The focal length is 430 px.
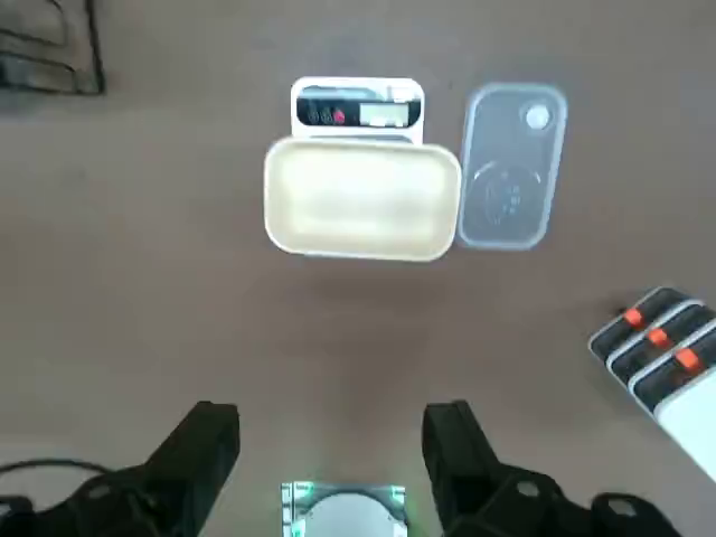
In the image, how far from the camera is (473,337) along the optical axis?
592 millimetres

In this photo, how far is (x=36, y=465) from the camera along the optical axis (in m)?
0.675

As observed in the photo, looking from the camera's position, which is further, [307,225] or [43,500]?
[43,500]

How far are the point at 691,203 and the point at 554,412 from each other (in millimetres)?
331

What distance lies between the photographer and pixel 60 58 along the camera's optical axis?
1.600 feet

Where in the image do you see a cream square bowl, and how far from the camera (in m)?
[361, 199], 0.489 m

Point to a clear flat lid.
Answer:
(510, 168)

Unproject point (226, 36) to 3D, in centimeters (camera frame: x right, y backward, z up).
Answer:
(-15.0, -47.7, 26.3)

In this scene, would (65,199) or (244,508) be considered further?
(244,508)

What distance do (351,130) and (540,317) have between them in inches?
13.68

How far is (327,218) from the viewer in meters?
0.498

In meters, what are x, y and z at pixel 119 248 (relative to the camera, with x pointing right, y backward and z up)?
(-0.315, -0.559, 0.032)

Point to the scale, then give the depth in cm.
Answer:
[358,109], 48.2 cm

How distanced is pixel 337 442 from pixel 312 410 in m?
0.067

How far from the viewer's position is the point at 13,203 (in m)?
0.542

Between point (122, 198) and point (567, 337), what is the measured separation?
0.611m

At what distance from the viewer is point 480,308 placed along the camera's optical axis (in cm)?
57.8

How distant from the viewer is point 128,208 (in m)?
0.541

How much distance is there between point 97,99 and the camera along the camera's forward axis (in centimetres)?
50.0

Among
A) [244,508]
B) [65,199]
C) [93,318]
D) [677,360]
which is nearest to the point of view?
[677,360]
